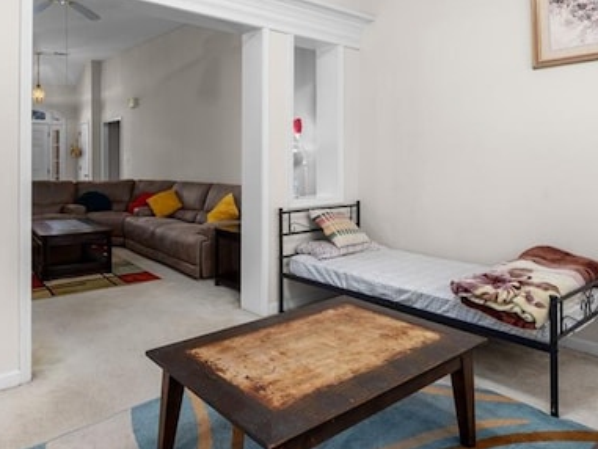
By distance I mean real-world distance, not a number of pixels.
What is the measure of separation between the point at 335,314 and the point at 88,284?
304 centimetres

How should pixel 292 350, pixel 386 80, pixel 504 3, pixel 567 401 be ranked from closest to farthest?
pixel 292 350, pixel 567 401, pixel 504 3, pixel 386 80

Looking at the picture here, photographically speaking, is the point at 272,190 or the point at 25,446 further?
the point at 272,190

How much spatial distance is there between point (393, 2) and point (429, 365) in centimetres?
328

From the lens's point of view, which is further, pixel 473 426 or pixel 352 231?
pixel 352 231

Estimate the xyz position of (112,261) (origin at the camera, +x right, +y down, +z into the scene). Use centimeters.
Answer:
(-224, 44, 533)

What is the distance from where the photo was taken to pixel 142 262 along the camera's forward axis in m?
5.41

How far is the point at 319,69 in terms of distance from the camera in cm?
423

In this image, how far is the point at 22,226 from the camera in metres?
2.39

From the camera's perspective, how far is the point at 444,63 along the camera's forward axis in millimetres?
3732

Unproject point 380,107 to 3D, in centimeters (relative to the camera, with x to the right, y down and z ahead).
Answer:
(70, -105, 415)

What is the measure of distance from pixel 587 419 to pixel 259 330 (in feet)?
5.38

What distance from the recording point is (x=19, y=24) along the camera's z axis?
2.24 meters

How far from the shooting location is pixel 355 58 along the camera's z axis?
4223 mm

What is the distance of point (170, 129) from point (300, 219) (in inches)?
155

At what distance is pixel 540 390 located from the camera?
2783mm

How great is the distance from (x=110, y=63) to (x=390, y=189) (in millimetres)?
6998

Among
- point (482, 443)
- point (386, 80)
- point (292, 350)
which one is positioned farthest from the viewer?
point (386, 80)

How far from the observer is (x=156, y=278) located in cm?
473

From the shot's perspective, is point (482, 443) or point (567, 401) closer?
point (482, 443)

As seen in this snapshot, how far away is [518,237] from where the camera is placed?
139 inches

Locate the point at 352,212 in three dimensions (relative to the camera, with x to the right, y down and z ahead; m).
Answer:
(0.47, -0.12, 4.37)

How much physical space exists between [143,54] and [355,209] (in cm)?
525
